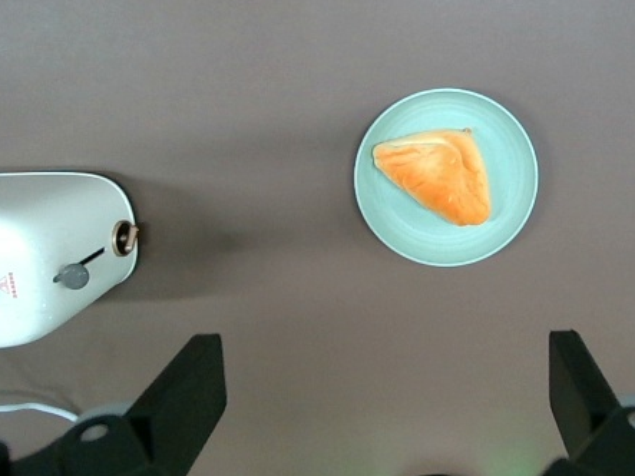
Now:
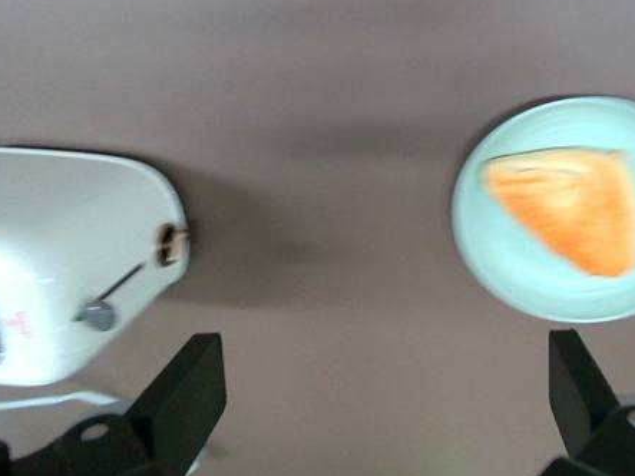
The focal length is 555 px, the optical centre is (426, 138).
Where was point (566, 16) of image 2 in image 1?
[419, 35]
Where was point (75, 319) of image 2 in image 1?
[54, 279]
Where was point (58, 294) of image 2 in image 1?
[41, 257]
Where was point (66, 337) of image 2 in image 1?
[46, 295]
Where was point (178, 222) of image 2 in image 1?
[132, 221]
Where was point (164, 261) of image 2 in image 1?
[122, 250]
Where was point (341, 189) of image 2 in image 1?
[266, 182]
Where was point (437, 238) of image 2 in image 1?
[344, 214]
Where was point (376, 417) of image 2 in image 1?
[307, 386]
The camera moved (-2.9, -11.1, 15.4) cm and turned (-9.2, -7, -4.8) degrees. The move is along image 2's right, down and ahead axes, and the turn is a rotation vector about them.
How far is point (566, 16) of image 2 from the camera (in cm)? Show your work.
Match in image 1: (419, 35)
Lens distortion: small
Corrected for the turn = (419, 35) rotated by (9.2, 7, 4.8) degrees = (501, -59)
Disparity in y = -59 − 16 = -75 px
Pixels from centre = -59 − 138 = -197 px
Depth = (focal length × move down − pixels from centre × move ahead) ÷ disparity = (555 × (-11.1) − (-197) × 15.4) ÷ (-75) = (-6160.5 − (-3033.8)) ÷ (-75) = -3126.7 ÷ (-75) = 41.7 cm
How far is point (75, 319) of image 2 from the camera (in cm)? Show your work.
Match in image 1: (54, 279)
Lens distortion: small
Corrected for the turn = (54, 279) rotated by (9.2, 7, 4.8) degrees = (146, 155)
Disparity in y = 155 − 319 = -164 px
Pixels from centre = 155 − 138 = 17 px
Depth = (focal length × move down − pixels from centre × move ahead) ÷ disparity = (555 × (-11.1) − 17 × 15.4) ÷ (-164) = (-6160.5 − 261.8) ÷ (-164) = -6422.3 ÷ (-164) = 39.2 cm
